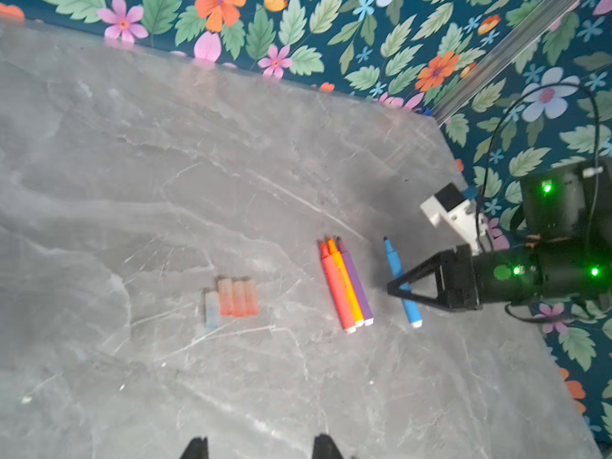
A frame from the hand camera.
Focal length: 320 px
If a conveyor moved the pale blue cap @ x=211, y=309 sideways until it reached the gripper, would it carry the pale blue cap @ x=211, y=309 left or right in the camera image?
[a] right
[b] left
a
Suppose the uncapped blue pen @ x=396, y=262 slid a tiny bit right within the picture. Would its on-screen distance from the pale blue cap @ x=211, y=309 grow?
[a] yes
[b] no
a
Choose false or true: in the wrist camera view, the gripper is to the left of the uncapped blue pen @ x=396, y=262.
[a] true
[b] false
a
